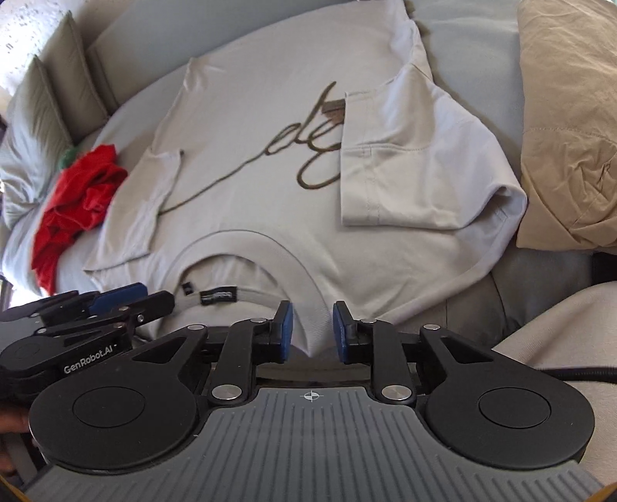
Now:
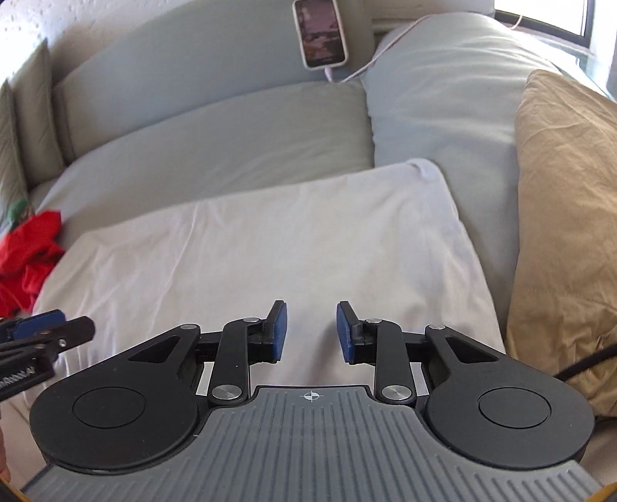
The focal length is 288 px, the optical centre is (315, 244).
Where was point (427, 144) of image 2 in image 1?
[442, 38]
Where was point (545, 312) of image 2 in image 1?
[548, 143]
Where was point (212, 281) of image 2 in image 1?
[255, 154]
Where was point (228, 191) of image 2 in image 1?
[268, 92]
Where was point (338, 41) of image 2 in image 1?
out of view
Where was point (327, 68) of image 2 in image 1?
out of view
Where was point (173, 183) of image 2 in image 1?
[217, 96]
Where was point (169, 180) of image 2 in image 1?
[213, 95]
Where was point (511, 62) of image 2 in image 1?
out of view
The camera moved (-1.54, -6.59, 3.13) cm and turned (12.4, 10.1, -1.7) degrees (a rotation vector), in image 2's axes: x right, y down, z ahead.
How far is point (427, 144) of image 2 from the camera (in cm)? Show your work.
Match in image 1: (442, 38)
Lens distortion: too large to triangulate
Depth by eye: about 27.7 cm
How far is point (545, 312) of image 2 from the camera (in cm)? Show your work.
Match in image 1: (548, 143)
Lens distortion: too large to triangulate
Depth by eye: about 12.3 cm
